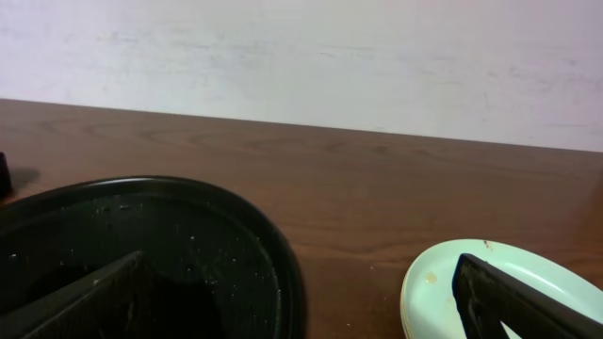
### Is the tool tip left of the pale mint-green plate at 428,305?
Yes.

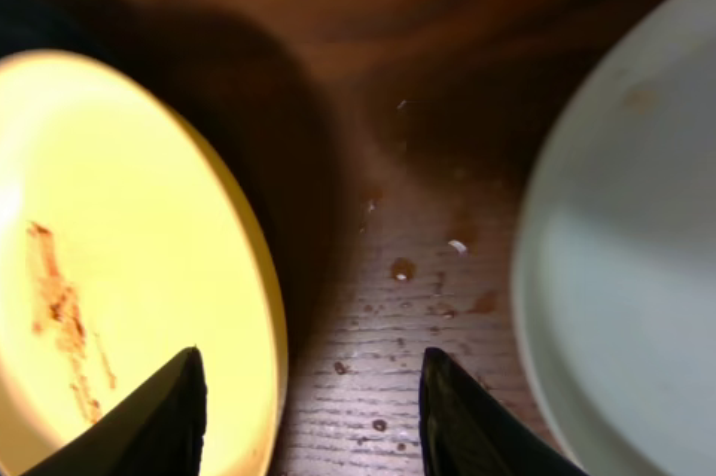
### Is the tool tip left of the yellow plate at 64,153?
No.

